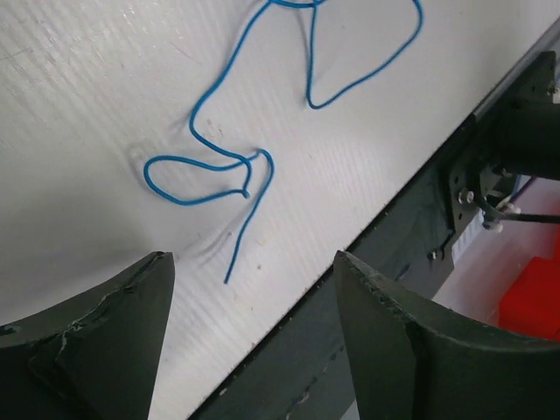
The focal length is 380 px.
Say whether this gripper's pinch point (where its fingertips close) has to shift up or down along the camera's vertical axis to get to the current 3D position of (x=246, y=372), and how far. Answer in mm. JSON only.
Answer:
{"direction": "down", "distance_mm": 72}

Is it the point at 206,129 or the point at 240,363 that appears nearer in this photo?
the point at 206,129

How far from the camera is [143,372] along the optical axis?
0.351 feet

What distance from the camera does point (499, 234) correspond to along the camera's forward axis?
1.420ft

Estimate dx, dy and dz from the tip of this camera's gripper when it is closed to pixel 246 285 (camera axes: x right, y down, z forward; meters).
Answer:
(-0.006, 0.019, 0.049)

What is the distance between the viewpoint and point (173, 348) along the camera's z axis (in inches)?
6.97

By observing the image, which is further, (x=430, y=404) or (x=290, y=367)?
(x=290, y=367)

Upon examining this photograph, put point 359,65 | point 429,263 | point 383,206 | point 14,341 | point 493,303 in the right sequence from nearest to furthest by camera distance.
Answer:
point 14,341
point 359,65
point 383,206
point 429,263
point 493,303

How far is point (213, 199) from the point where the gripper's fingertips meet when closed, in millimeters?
38

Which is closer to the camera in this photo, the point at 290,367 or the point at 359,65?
the point at 359,65

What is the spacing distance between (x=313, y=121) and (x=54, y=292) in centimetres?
14.2

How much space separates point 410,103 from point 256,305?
16.2cm

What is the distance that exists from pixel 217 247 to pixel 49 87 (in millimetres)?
95

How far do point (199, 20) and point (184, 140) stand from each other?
0.05m

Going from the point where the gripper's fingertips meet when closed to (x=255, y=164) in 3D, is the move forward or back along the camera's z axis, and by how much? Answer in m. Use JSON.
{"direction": "forward", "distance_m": 0.033}

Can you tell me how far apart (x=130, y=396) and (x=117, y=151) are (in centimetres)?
8.4

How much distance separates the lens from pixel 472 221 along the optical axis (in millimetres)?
370

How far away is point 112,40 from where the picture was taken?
126 mm

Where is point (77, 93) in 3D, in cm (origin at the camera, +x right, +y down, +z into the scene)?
(-6.9, -3.9, 12.4)

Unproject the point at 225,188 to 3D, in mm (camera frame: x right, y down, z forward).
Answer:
(-26, -10, 173)

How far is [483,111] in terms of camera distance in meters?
0.32

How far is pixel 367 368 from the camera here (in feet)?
0.34

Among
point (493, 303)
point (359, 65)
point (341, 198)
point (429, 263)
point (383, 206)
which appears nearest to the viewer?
point (359, 65)

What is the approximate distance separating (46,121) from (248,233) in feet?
0.33

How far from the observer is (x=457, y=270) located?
380 millimetres

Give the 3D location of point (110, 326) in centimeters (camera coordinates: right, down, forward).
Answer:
(-3.9, 2.7, 8.4)

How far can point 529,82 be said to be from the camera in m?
0.35
